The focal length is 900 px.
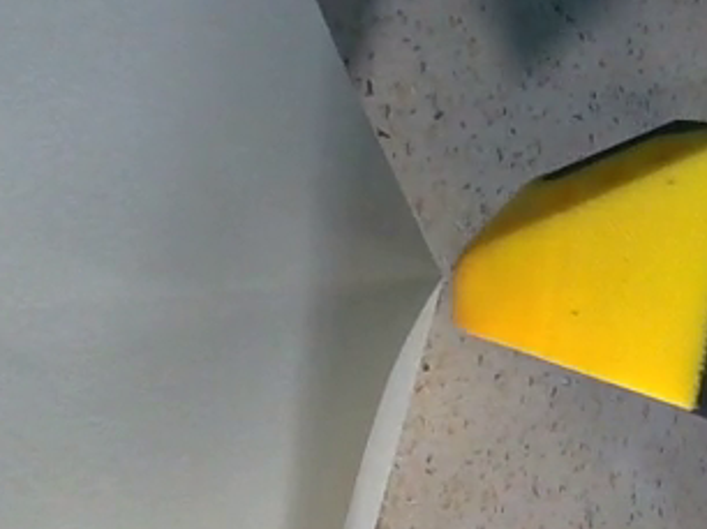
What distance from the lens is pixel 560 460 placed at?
0.846 ft

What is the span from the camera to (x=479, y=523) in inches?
9.00

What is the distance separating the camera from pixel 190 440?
16.2 cm

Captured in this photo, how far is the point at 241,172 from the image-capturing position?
0.568 ft

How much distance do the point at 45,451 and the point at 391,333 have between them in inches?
3.44

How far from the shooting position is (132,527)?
0.152m

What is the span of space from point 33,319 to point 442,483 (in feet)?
0.377

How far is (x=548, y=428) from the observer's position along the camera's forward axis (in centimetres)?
25.4

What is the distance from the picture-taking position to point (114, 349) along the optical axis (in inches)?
5.96

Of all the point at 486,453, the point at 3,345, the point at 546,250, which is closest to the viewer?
the point at 3,345

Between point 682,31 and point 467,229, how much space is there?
0.142 metres

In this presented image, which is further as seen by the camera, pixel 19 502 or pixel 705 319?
pixel 705 319

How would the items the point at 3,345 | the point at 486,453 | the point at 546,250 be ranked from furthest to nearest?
the point at 486,453
the point at 546,250
the point at 3,345

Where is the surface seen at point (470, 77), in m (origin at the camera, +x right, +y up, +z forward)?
(0.028, 0.045, 0.228)

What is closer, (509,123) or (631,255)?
(631,255)

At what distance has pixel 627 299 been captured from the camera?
18.1 cm

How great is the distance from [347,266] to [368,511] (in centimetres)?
5.5

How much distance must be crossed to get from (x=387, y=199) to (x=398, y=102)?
0.073ft

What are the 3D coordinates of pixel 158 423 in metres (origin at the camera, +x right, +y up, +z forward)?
(-0.035, -0.028, 0.157)

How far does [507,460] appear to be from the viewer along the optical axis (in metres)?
0.238

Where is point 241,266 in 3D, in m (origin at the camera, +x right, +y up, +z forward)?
(-0.022, -0.001, 0.172)

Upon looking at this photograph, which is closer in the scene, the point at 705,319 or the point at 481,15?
the point at 705,319

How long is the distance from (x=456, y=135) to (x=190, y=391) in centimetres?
9.8
